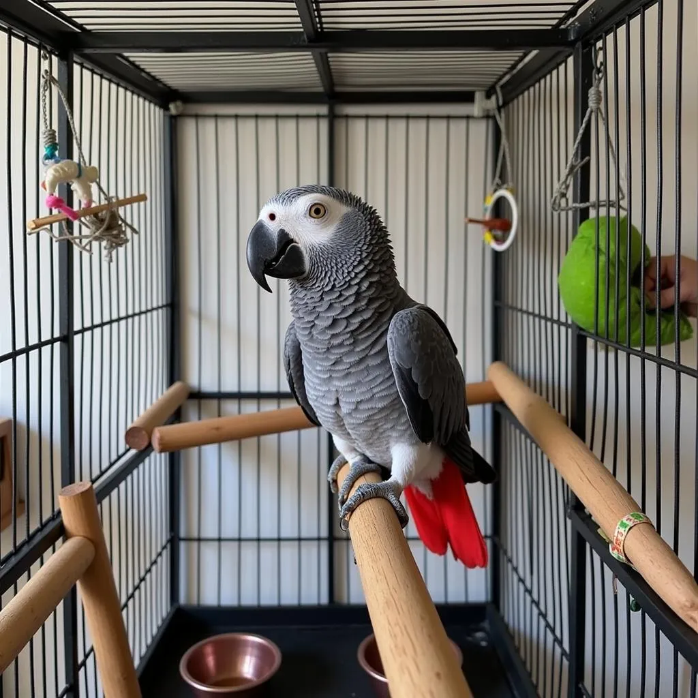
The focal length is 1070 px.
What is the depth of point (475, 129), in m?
1.509
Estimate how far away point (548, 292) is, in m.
1.364
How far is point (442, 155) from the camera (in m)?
1.513
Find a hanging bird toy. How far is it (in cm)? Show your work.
Pixel: (82, 187)
Edges: (44, 56), (108, 260)
Apparent size = sqrt((108 - 44)**2 + (260 - 56)**2) = 214 px
True size ~ 20.9 cm
Depth = focal length * true size / apparent size = 1070 * 20.9 / 214 = 104.5 cm
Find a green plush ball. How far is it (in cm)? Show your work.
Pixel: (628, 296)
Edges: (577, 232), (651, 344)
Apparent size = sqrt((651 - 577)**2 + (344 - 232)**2) = 134 px
True size ~ 12.9 cm
Depth = focal length * true size / apparent size = 1070 * 12.9 / 134 = 103.0 cm
